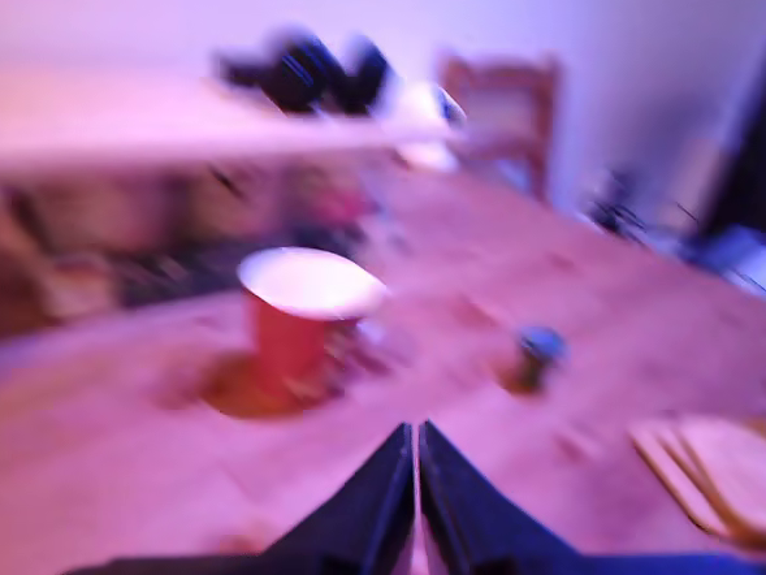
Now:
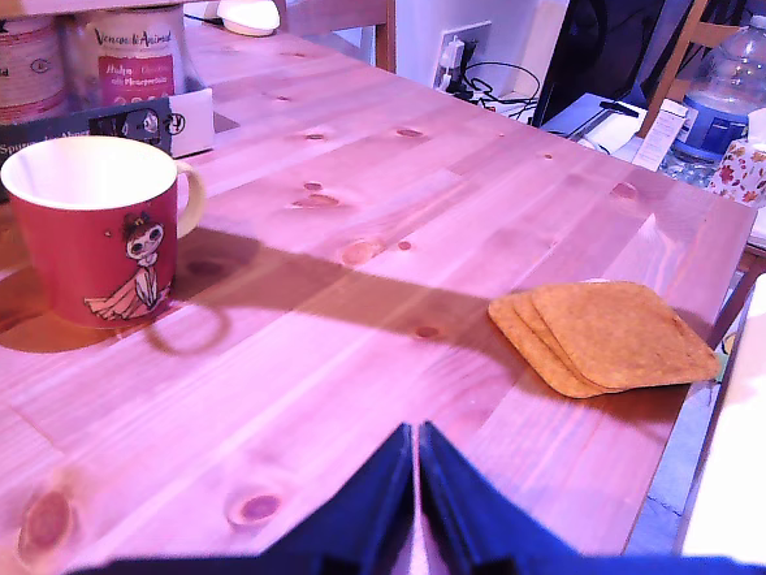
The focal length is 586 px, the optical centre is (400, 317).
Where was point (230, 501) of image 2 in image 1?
hidden
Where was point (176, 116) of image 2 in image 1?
[362, 233]
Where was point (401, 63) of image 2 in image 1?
[549, 191]
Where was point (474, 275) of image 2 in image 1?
[615, 398]
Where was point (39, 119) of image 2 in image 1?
[262, 233]
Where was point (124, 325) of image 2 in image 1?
[307, 405]
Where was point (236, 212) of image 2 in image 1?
[400, 318]
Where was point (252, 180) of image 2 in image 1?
[416, 291]
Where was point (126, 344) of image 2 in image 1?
[310, 421]
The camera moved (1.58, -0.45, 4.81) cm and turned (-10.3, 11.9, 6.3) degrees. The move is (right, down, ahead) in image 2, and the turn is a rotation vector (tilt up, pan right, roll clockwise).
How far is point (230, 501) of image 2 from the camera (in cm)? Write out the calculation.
Match in image 1: hidden, so can't triangulate
Depth ≈ 26.8 cm
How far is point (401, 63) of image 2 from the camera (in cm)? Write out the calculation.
Match in image 1: (549, 191)
Lens distortion: small
Without the rotation = (549, 191) rotated by (10.3, -11.9, -6.3) degrees = (408, 71)
Parallax in y = 71 − 63 = 8 px, too small to triangulate
Depth ≈ 132.7 cm
